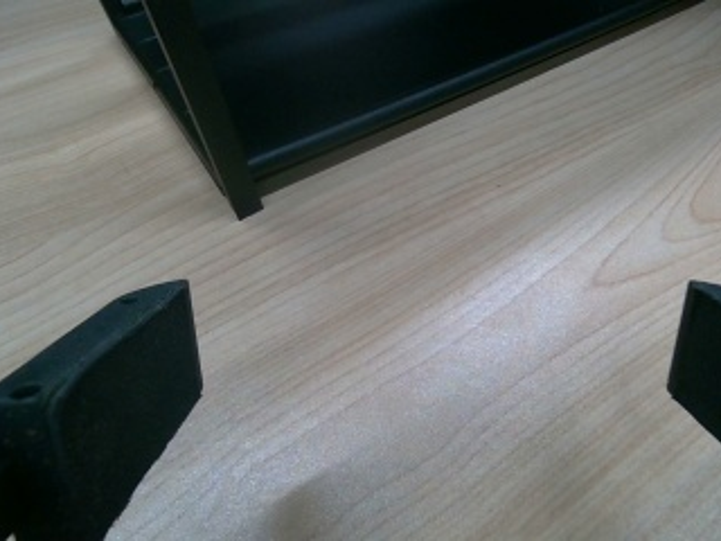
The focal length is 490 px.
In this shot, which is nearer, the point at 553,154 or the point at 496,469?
the point at 496,469

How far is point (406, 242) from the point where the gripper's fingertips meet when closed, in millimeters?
100

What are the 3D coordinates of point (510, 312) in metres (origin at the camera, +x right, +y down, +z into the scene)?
(0.057, 0.016, 0.183)

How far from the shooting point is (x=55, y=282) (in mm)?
216

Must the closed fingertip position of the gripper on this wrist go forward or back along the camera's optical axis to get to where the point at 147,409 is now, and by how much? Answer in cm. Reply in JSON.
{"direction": "back", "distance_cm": 3.4}

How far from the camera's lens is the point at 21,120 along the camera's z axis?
1.007ft

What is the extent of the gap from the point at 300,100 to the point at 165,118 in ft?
0.286

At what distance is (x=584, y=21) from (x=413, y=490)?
290mm

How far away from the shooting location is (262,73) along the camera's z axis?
286 millimetres

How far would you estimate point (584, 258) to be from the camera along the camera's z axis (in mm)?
195

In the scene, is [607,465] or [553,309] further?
[553,309]

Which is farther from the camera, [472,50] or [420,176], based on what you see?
[472,50]

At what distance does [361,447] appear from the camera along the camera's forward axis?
0.514 feet

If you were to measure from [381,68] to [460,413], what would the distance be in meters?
0.200

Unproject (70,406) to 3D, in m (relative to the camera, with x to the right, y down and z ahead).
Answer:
(-0.036, 0.017, 0.062)

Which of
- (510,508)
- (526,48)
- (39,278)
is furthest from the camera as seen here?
(526,48)

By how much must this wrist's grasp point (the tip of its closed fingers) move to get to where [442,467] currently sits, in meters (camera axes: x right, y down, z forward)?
(0.011, 0.053, 0.037)

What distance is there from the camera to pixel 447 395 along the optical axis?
6.48 inches

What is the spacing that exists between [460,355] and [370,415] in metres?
0.039

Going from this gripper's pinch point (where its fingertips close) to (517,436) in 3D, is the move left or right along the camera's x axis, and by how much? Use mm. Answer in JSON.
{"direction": "right", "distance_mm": 35}

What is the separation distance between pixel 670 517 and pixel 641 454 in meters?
0.018

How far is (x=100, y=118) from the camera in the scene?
11.78 inches

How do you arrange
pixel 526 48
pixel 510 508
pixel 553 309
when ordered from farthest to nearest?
pixel 526 48, pixel 553 309, pixel 510 508

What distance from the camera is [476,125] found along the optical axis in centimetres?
25.9

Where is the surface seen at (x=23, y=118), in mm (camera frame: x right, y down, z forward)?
(-207, -94, 309)

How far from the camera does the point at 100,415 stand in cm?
6.8

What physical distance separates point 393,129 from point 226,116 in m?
0.098
